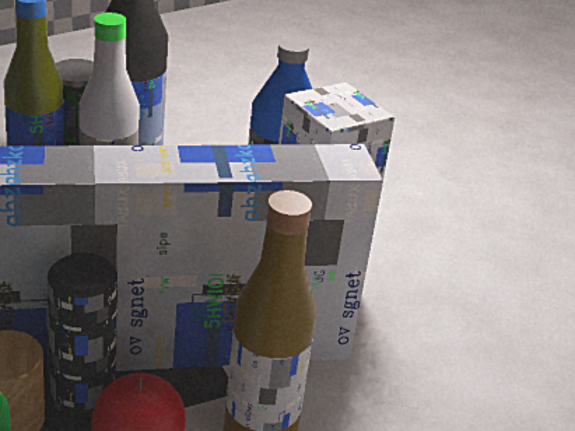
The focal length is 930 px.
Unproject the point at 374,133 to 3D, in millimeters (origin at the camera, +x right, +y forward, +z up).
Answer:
(77, 821, 73)

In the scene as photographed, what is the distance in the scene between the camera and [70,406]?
75.4 centimetres

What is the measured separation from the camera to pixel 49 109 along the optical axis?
941mm

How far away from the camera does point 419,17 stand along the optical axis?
1.58 m

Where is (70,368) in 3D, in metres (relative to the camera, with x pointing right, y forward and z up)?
(-0.169, 0.731, -0.119)

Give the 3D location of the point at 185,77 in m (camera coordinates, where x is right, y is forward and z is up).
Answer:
(-0.144, 1.298, 0.195)

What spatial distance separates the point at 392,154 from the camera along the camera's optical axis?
1180 mm

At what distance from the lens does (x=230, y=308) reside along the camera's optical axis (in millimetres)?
797

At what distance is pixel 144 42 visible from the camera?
92.6 centimetres

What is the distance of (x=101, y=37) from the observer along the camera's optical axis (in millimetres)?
865

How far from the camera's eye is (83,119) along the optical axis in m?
0.91

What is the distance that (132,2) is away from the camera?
913 millimetres
